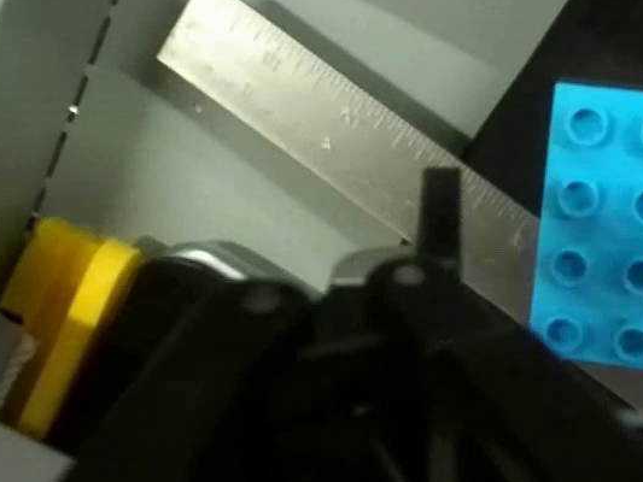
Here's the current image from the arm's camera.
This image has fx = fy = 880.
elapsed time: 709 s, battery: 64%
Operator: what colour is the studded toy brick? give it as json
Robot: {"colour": "blue"}
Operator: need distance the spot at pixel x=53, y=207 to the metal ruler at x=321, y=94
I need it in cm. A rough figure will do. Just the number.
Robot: 10
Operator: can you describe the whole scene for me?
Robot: it's a close look down at a pale grey surface where a metal ruler lies diagonally, with a blue studded brick over on the right. a yellow and black object sits at the lower left. a blurry dark gripper covers much of the bottom of the view.
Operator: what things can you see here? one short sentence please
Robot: there's a metal ruler, a blue studded toy brick, something yellow and black, and a dark gripper in front.
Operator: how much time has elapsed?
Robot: 709 s
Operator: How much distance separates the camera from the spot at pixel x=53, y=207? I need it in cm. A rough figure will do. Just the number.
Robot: 30
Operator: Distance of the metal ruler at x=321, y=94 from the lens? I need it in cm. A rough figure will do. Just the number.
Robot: 26
